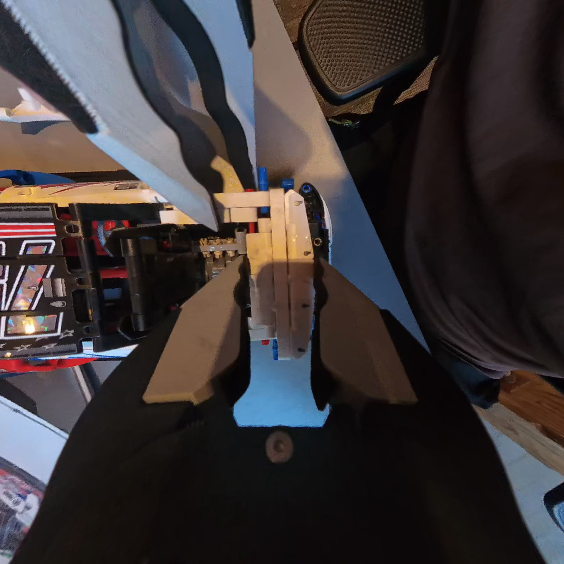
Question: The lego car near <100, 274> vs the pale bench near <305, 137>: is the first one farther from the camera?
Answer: no

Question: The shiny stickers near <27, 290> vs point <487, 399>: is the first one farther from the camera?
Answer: no

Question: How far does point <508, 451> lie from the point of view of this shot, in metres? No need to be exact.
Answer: Roughly 1.08 m.

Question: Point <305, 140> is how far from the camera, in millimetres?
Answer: About 181 mm from the camera.

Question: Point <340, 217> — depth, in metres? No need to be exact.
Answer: Its depth is about 0.19 m.

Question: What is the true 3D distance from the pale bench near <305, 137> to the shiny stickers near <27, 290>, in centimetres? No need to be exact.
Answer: Looks like 19 cm.

